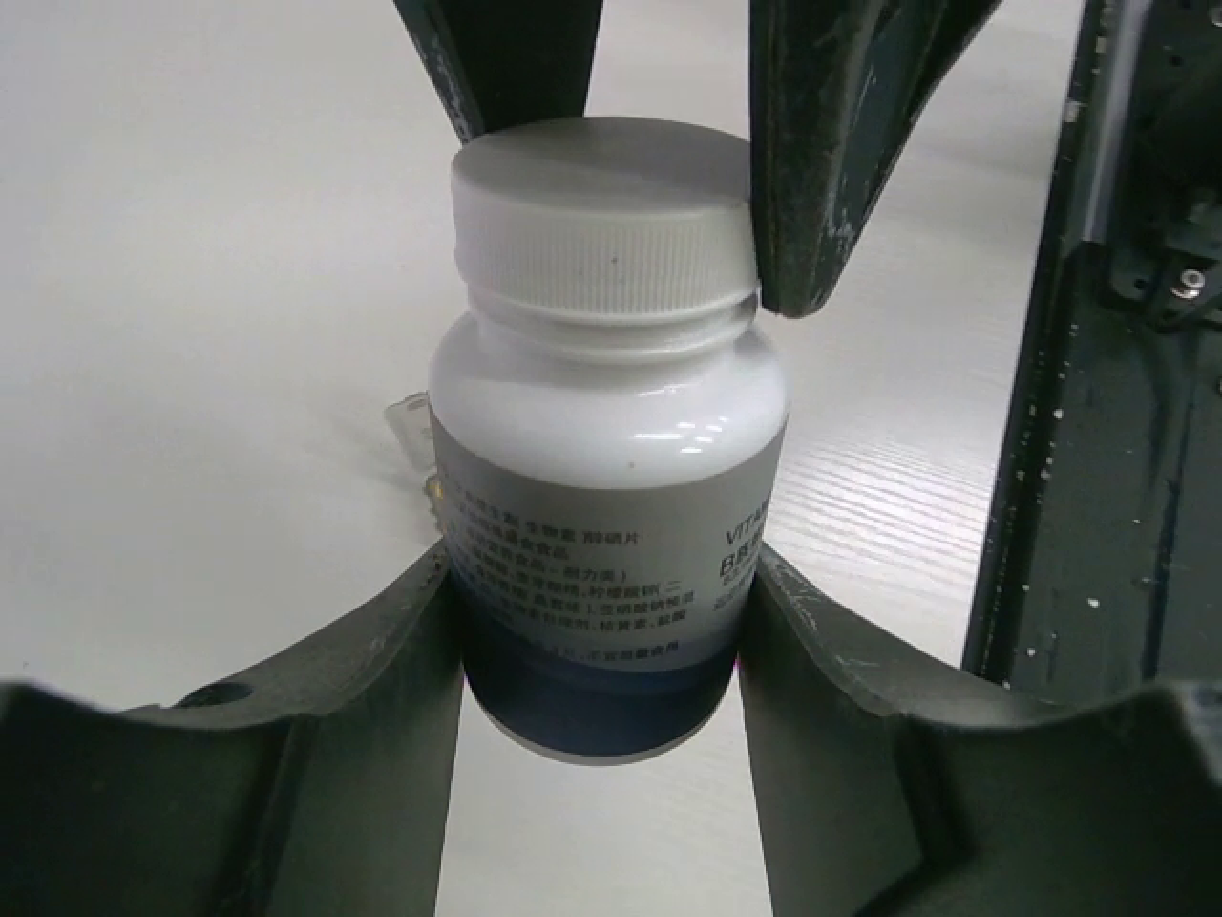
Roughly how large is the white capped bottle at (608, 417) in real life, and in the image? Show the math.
Real size ≈ 9.5 cm
Opposite edges: (608, 117), (608, 763)
Apparent size = 763 - 117 = 646 px
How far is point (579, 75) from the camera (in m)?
0.103
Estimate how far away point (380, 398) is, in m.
0.370
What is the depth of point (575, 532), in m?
0.094
